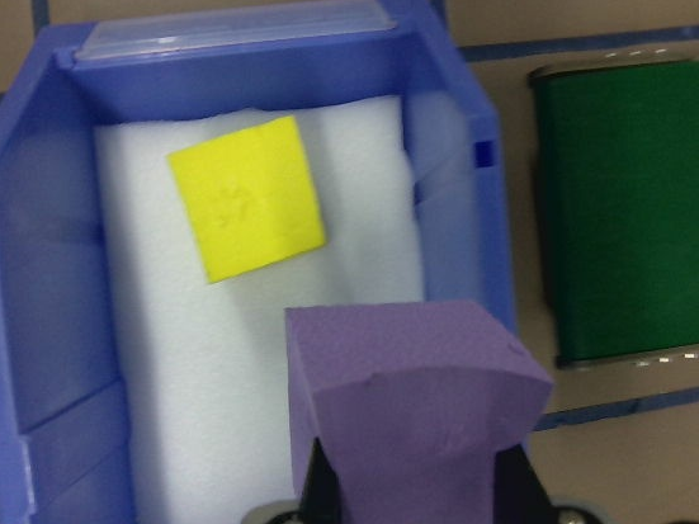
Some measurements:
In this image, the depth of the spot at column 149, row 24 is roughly 31.0 centimeters.
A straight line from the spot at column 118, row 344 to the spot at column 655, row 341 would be 28.7 centimeters long.
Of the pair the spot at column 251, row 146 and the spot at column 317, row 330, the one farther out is the spot at column 251, row 146.
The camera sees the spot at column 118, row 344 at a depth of 32.4 centimeters.
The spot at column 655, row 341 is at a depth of 30.3 centimeters.
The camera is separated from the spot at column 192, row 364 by 32.6 centimeters.
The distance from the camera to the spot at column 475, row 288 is 24.8 centimeters.
